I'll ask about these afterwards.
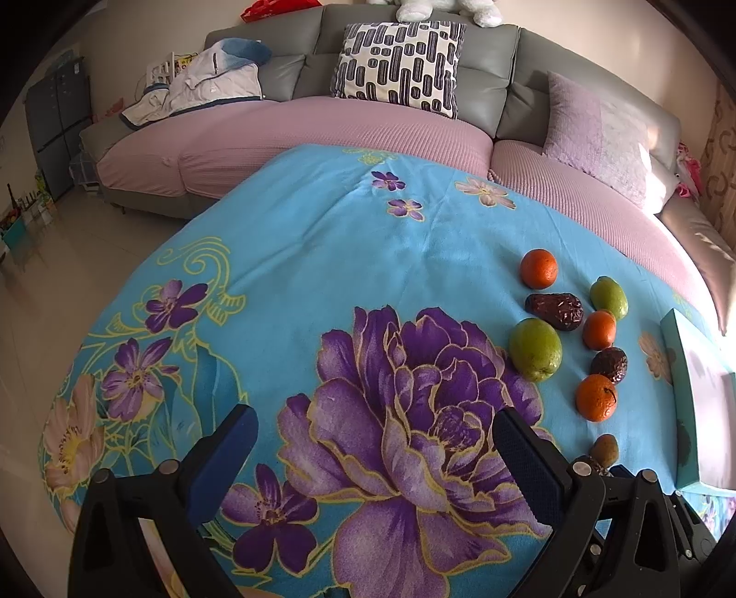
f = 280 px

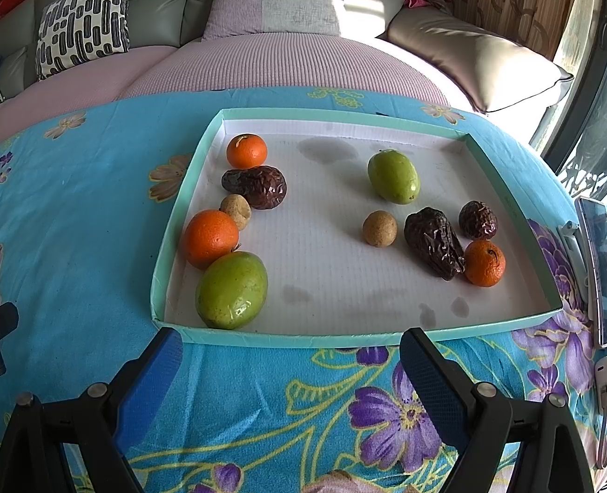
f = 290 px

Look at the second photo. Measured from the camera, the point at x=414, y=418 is 5 inches away.
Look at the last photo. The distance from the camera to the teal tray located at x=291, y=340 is 6 inches.
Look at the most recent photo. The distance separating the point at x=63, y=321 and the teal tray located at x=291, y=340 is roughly 7 inches.
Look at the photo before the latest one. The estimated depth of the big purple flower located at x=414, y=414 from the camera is 6 inches.
